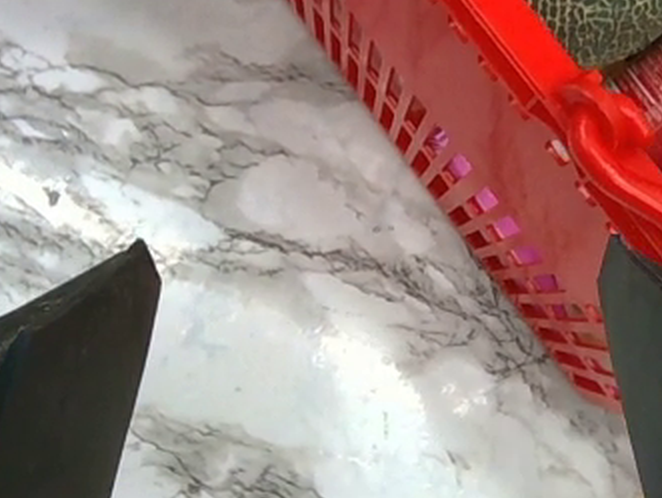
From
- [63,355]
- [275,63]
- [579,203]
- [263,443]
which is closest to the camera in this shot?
[63,355]

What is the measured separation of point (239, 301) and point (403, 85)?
14.8 centimetres

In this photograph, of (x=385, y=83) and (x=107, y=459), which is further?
(x=385, y=83)

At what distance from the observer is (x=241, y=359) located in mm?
406

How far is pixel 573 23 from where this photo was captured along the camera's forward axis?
311 mm

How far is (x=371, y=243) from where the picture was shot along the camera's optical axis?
1.383 ft

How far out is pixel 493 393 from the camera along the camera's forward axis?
0.414 metres

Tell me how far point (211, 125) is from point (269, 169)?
3.9cm

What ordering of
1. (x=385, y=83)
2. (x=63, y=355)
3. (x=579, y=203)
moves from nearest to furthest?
(x=63, y=355)
(x=579, y=203)
(x=385, y=83)

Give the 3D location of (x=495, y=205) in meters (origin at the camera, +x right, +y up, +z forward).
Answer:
(0.069, 0.019, 0.326)

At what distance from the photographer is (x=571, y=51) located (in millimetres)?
328

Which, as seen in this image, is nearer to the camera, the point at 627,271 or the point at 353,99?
the point at 627,271

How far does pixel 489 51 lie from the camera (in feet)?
0.657

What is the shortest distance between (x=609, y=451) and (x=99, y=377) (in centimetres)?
34.9

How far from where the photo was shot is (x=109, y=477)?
0.134 meters

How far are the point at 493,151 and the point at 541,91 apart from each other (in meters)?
0.090

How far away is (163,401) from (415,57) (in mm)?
214

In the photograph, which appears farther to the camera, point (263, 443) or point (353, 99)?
point (353, 99)

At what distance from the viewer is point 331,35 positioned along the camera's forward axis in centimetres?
38.2

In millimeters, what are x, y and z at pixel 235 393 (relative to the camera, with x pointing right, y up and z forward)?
(-46, -70, 403)

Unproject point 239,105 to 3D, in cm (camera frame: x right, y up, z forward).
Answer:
(-4.9, 7.8, 42.7)

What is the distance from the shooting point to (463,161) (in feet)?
1.085

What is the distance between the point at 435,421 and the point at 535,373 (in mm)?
60
